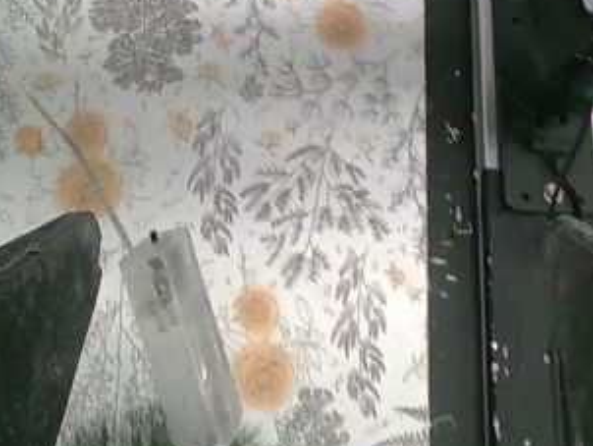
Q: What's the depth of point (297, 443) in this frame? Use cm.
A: 50cm
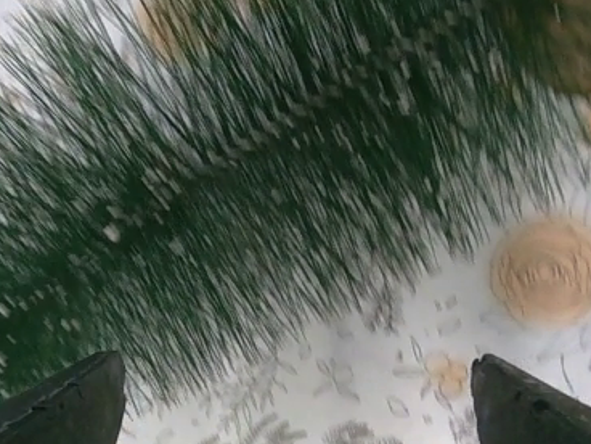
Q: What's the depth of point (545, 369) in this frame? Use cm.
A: 22cm
